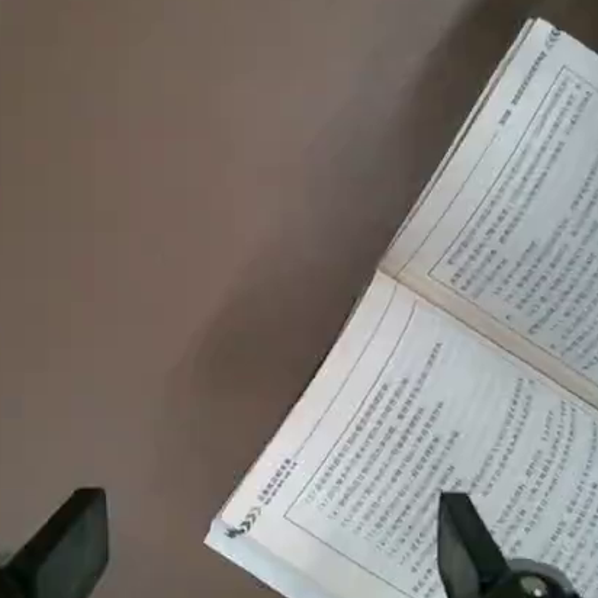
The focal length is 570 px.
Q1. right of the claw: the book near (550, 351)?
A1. Yes.

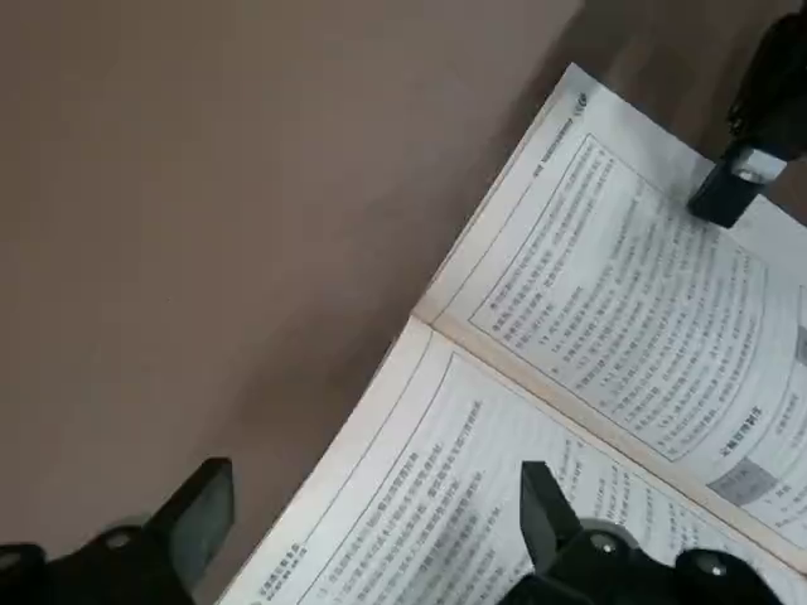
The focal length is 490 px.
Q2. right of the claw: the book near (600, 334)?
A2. Yes.

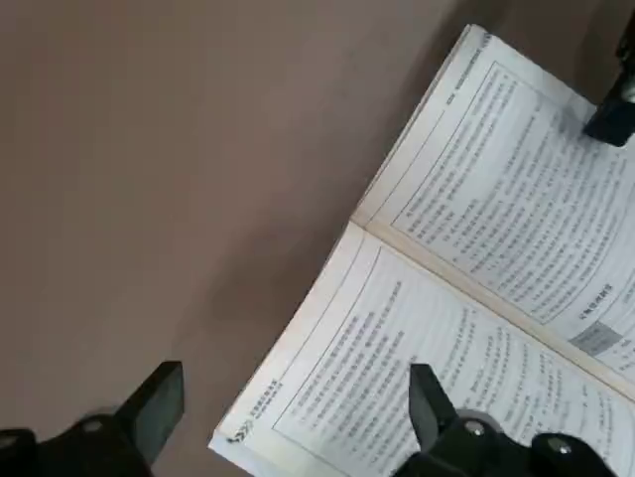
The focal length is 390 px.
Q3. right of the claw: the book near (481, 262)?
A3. Yes.

